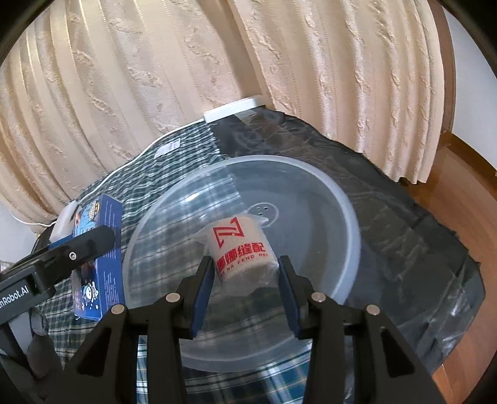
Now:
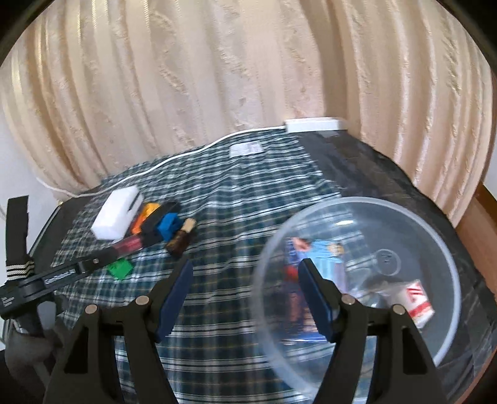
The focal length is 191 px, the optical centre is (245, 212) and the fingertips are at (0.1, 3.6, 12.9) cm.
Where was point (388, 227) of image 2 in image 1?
[267, 181]
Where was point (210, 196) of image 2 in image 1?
[130, 195]
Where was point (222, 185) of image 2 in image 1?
[140, 184]
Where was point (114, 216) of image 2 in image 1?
[60, 226]
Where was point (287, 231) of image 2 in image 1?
[168, 207]
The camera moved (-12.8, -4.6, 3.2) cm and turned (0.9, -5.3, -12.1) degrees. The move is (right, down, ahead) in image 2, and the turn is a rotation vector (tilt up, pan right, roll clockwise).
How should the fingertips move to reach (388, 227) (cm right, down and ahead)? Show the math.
Match in image 1: (267, 181)
Lens distortion: too large to triangulate
Depth ~ 19.3 cm
Right of the camera ~ 18.2 cm
Down from the camera ~ 2.0 cm
From the fingertips = (right, down, depth) - fingertips = (18.2, 2.0, 19.3) - (0.1, 3.6, 12.9) = (18.1, -1.6, 6.4) cm
Is that point where the fingertips would close? no
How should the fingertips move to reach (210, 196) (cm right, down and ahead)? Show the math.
Match in image 1: (130, 195)
Lens distortion: too large to triangulate
Depth ~ 31.3 cm
Right of the camera = (x - centre x) * depth / focal length = (210 - 245) * 31.3 / 191 = -5.7 cm
Down from the camera = (y - centre y) * depth / focal length = (196 - 212) * 31.3 / 191 = -2.6 cm
From the fingertips = (right, down, depth) - fingertips = (-5.7, -2.6, 31.3) - (0.1, 3.6, 12.9) = (-5.8, -6.2, 18.4) cm
Is that point where the fingertips would close? no
